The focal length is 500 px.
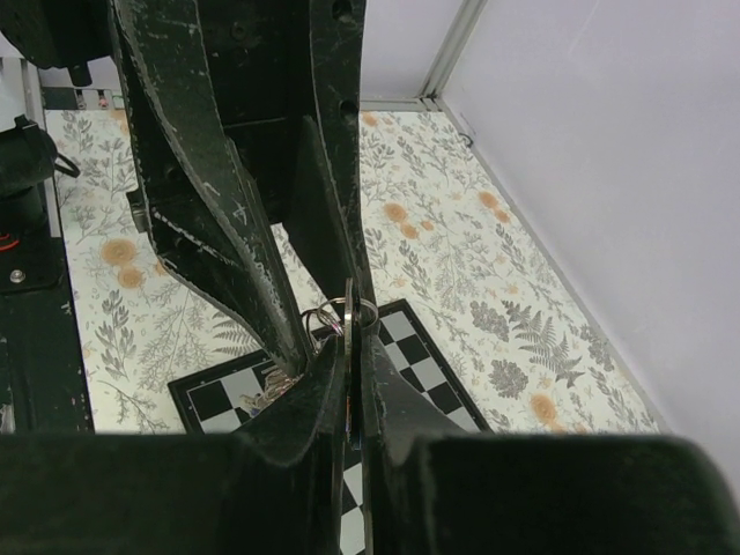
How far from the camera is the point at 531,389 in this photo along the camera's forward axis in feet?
2.23

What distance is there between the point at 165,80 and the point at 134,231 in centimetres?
52.3

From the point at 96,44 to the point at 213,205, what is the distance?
16.5cm

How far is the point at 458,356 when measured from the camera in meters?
0.67

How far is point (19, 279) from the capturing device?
51.6cm

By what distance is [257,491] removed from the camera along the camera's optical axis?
34 mm

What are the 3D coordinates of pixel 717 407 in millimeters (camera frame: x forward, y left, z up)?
(687, -474, -178)

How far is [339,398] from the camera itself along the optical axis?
3.85 inches

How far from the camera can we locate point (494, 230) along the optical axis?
85.1 cm

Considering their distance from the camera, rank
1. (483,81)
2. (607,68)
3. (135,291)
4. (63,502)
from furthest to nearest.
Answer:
(483,81), (607,68), (135,291), (63,502)

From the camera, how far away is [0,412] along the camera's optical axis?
44.5 cm

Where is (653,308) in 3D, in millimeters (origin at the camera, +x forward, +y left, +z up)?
(740, -416, -45)

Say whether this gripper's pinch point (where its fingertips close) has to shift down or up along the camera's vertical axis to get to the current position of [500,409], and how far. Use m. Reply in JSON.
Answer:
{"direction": "down", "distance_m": 0.150}

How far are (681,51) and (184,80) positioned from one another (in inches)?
28.60

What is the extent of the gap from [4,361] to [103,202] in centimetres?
23.0

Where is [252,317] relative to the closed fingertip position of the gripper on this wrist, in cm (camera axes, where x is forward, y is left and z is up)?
(2.4, 3.6, 0.6)

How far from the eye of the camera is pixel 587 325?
79.6 centimetres

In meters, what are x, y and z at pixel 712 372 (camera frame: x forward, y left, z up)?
(0.685, -0.466, -0.130)

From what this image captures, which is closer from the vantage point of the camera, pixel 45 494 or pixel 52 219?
pixel 45 494

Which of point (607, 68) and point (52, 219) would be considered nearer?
point (52, 219)

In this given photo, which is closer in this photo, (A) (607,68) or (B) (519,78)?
(A) (607,68)

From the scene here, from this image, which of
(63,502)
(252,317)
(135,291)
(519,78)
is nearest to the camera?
(63,502)

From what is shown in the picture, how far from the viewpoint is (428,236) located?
0.79 metres

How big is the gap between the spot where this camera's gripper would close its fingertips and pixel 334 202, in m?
0.05

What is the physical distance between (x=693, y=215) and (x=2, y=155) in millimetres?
804

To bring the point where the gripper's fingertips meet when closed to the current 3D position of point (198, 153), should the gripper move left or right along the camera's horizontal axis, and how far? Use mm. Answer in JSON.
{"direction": "left", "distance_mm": 46}

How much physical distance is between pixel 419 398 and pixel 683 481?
2.58 inches
